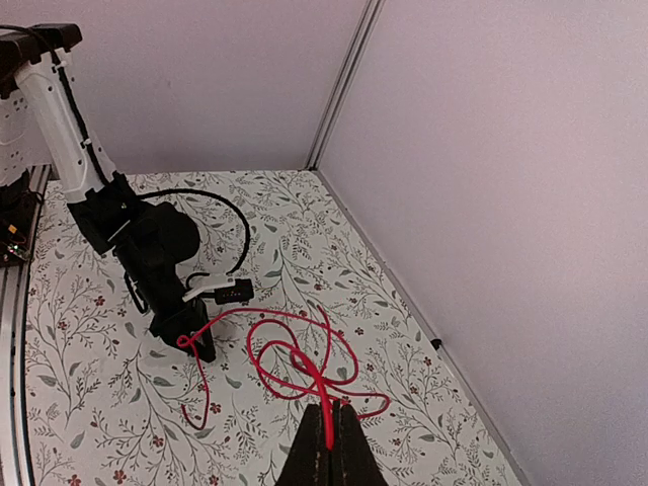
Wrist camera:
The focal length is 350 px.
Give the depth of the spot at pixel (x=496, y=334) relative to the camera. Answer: 55.4 centimeters
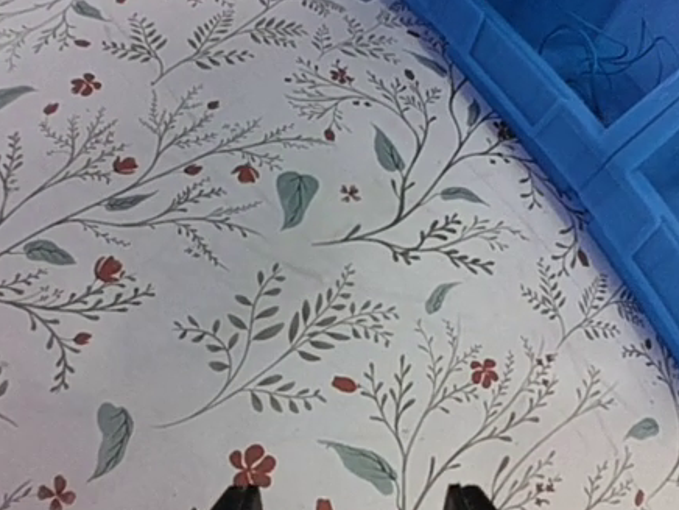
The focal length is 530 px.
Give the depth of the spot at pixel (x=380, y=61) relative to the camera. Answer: 31.4 centimeters
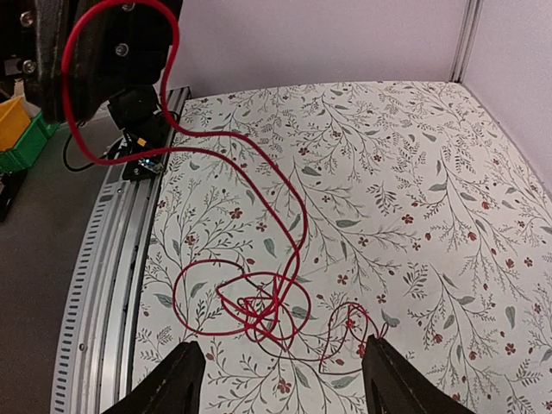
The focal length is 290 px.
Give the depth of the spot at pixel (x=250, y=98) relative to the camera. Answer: 61.7 centimeters
